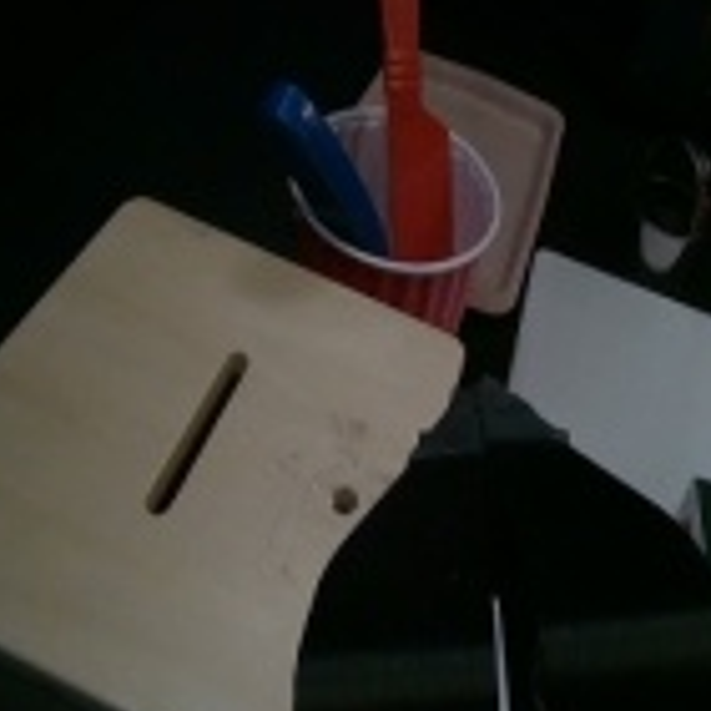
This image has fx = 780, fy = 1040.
**Question:** Which lies at the greater depth: the point at (350, 471) or the red knife? Reply in plain English.
**Answer:** Seen from the camera, of the point at (350, 471) and the red knife the further one is the red knife.

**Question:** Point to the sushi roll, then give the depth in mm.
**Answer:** I can't spot any sushi roll.

